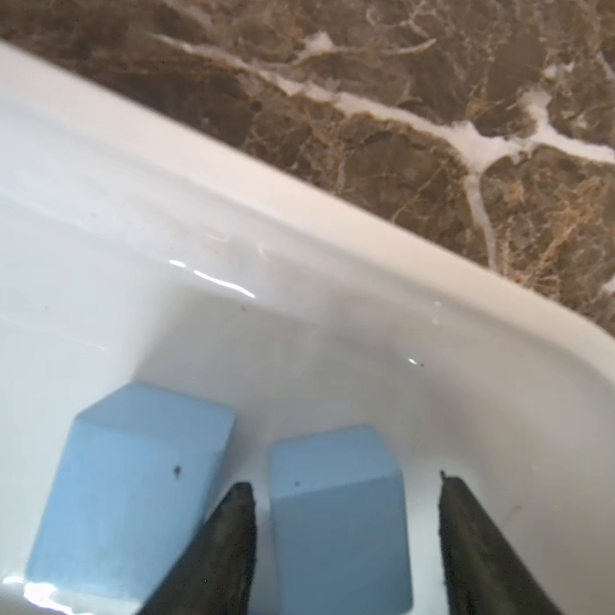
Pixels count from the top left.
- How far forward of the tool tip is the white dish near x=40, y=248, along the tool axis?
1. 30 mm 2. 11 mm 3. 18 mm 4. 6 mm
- 1
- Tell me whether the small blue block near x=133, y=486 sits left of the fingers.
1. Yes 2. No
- 1
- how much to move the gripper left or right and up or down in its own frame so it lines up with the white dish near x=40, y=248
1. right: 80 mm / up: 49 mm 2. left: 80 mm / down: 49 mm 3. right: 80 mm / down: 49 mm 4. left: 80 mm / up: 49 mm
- 4
